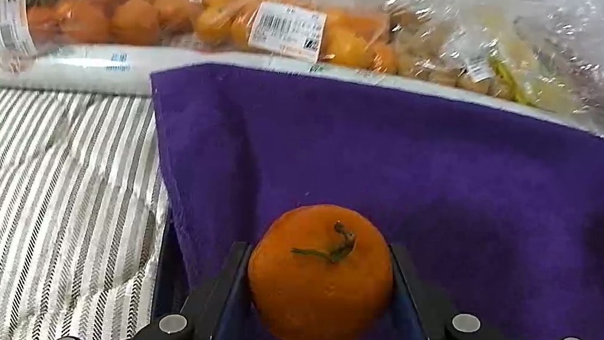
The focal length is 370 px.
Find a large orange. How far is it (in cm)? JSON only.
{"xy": [319, 274], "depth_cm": 9.1}
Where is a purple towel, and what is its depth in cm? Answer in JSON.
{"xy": [511, 211], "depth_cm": 22.1}
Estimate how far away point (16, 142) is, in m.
0.18
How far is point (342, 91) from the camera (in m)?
0.22
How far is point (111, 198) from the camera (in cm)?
17.5
